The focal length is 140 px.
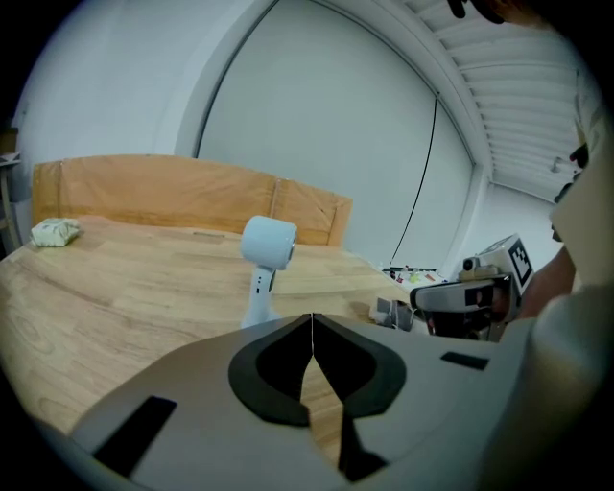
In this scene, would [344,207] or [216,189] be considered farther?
[344,207]

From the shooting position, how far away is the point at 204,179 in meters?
0.45

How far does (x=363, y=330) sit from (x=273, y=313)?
211mm

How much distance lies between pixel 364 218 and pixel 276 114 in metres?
0.90

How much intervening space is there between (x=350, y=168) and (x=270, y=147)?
529 millimetres

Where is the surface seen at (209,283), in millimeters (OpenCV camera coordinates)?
(-211, 82, 269)

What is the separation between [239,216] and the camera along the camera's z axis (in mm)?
550

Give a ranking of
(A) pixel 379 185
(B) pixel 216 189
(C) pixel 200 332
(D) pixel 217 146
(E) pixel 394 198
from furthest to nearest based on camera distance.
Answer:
(E) pixel 394 198 → (A) pixel 379 185 → (D) pixel 217 146 → (B) pixel 216 189 → (C) pixel 200 332

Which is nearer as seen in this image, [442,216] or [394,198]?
[394,198]

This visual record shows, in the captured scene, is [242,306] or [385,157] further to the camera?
[385,157]

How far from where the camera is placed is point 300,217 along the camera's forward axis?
2.163ft

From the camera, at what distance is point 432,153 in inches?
43.06

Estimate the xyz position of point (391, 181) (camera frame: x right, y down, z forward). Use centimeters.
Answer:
(67.9, -51.8, 103.6)

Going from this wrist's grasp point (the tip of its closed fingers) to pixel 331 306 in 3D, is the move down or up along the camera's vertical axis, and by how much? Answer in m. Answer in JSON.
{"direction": "down", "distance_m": 0.087}

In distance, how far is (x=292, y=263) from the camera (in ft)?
1.52

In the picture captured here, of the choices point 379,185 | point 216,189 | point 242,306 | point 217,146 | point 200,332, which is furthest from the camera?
point 379,185

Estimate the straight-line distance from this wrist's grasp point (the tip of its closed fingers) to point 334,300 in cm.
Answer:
24.8

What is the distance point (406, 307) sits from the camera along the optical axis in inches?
10.79

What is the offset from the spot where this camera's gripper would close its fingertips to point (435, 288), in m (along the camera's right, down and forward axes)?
(0.136, -0.004, 0.021)

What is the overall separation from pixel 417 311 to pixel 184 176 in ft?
2.72

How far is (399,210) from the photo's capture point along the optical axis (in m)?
1.17

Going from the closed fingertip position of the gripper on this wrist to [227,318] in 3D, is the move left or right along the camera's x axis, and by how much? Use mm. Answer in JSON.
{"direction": "left", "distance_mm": 143}

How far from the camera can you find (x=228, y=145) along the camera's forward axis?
61.0cm

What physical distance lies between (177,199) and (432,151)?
2073mm

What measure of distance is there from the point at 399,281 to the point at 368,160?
1198mm

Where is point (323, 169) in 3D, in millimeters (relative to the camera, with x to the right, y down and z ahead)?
(93, -467, 830)

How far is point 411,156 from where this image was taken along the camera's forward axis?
1.01m
